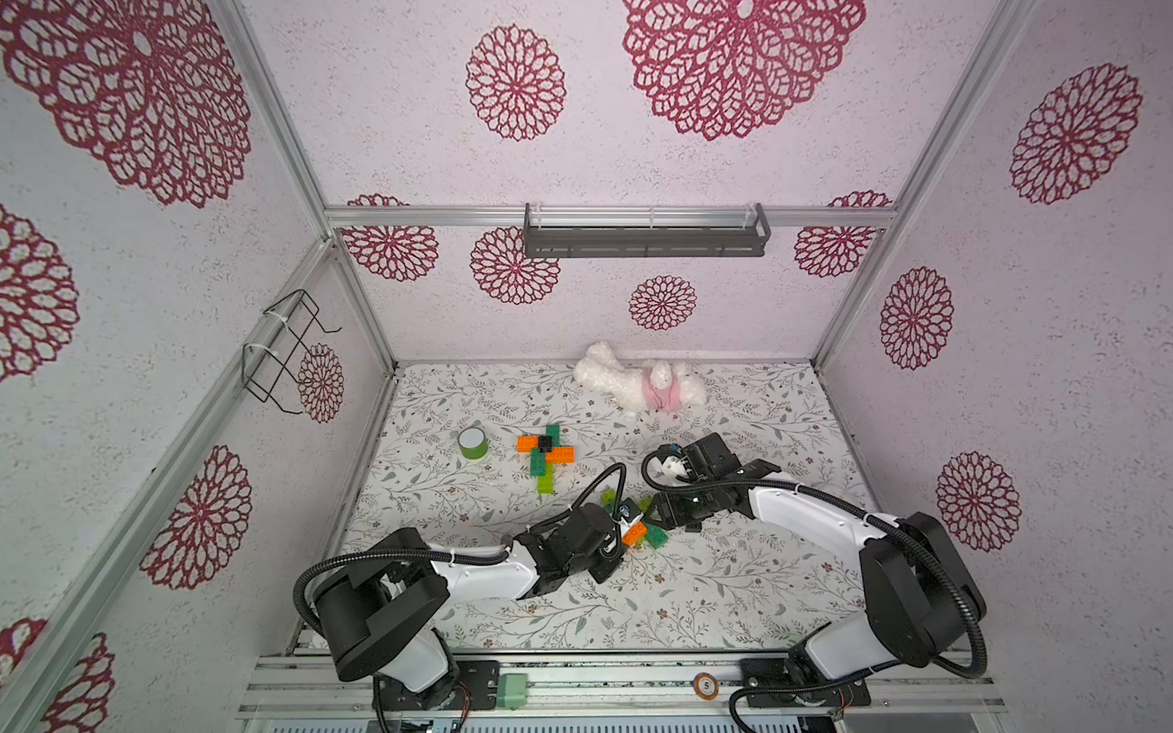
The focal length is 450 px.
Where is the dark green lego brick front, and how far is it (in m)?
(537, 456), 1.009 m
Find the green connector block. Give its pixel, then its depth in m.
(511, 686), 0.737 m
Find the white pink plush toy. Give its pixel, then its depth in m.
(660, 385), 1.017 m
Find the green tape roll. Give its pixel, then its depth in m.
(473, 444), 1.004 m
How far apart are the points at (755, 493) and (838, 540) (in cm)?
12.3
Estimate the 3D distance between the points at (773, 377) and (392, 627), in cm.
108.1
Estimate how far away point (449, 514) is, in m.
0.959
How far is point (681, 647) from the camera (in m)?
0.800
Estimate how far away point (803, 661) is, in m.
0.669
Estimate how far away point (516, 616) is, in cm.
83.2
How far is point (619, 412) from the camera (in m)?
1.125
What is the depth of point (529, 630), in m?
0.815
